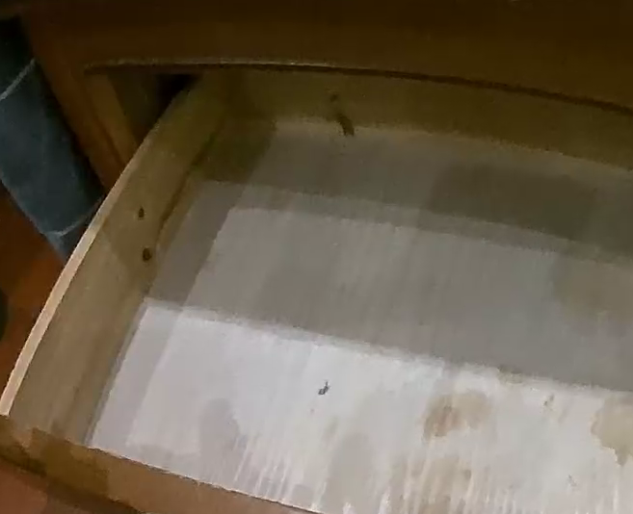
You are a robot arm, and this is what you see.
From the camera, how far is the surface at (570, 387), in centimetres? 29 cm
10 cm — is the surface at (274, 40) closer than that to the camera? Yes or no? no
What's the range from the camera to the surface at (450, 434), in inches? 11 in
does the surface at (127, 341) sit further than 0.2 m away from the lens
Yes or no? yes
